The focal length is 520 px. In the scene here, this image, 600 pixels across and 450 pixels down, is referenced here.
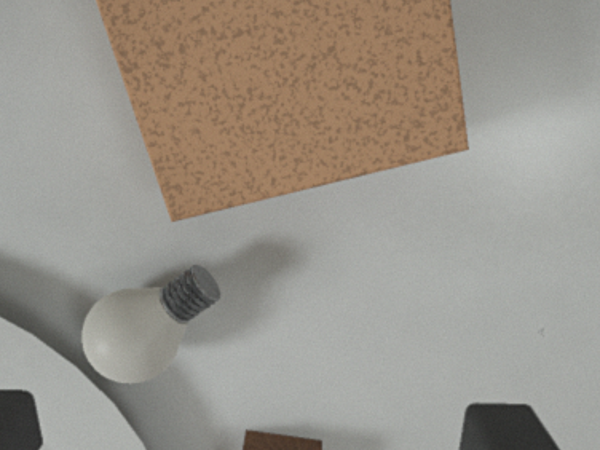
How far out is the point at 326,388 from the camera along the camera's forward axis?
0.188 m

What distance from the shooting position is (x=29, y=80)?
160 millimetres

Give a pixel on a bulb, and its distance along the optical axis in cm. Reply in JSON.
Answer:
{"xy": [146, 326], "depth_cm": 15.3}

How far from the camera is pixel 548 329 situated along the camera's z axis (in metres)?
0.181

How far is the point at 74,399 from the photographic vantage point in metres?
0.173

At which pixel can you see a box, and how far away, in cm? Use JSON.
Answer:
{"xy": [275, 39], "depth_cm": 12.6}

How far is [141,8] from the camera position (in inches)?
4.90

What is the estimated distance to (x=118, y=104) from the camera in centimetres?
16.2

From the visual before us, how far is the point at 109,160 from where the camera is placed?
166mm

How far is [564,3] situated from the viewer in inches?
6.07
